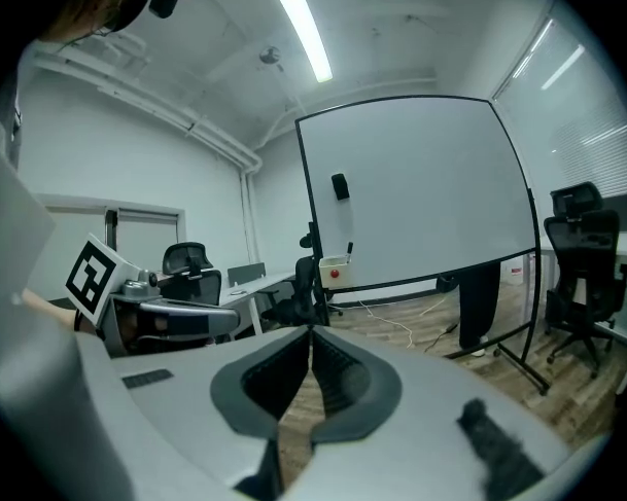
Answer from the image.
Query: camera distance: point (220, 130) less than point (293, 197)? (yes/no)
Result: Yes.
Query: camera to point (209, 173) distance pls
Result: 1.93 meters.
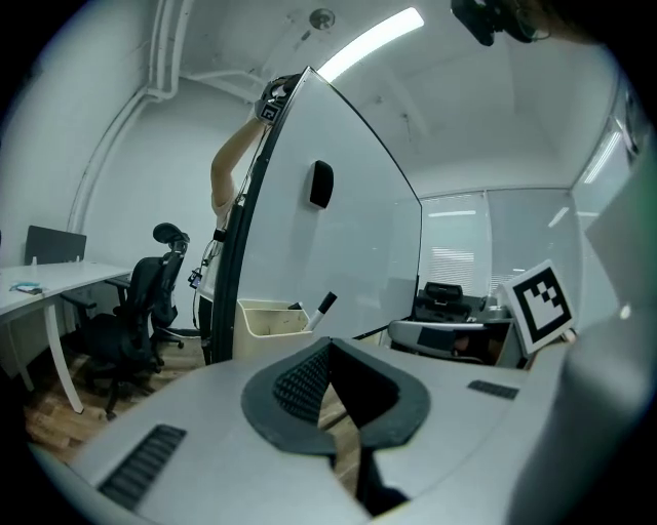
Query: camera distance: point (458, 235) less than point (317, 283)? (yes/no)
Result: No.
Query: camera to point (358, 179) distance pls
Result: 0.49 meters.
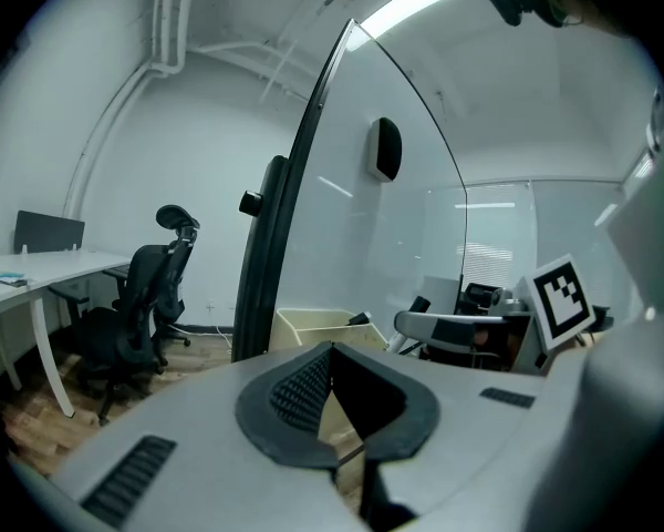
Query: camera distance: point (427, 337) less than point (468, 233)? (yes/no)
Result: Yes.
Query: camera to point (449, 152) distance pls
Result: 0.63 meters.
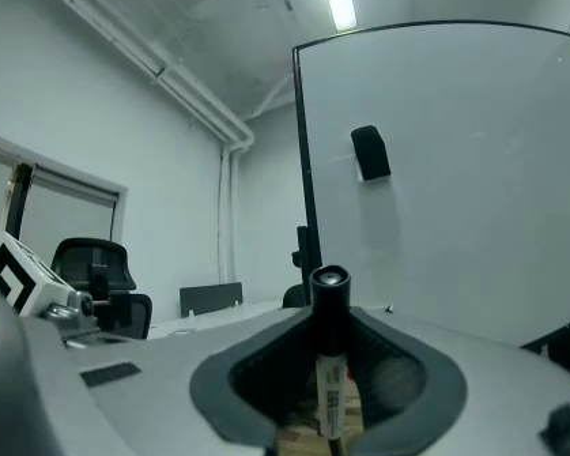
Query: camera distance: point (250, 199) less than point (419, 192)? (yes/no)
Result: No.
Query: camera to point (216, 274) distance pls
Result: 2.36 meters.
